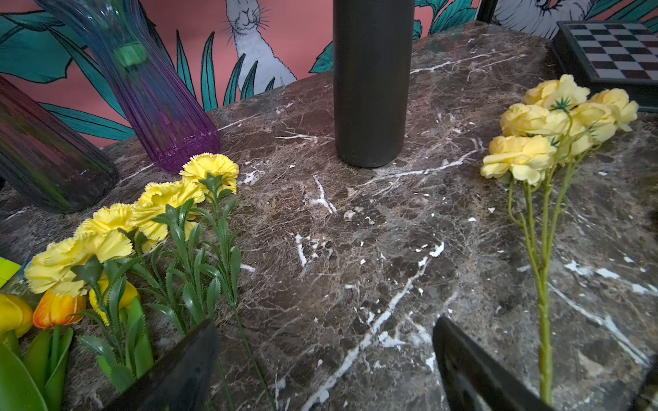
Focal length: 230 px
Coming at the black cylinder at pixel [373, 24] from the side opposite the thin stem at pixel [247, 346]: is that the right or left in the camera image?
Right.
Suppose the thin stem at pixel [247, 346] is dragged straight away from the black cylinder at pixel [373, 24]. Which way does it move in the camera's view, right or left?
Left.
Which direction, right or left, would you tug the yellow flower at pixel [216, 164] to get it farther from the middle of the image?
Left.
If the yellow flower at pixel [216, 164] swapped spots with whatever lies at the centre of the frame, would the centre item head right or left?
Left.
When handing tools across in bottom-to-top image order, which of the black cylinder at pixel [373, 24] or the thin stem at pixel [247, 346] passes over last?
The black cylinder.
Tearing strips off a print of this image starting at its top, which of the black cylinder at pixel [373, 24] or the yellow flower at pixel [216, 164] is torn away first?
The black cylinder.
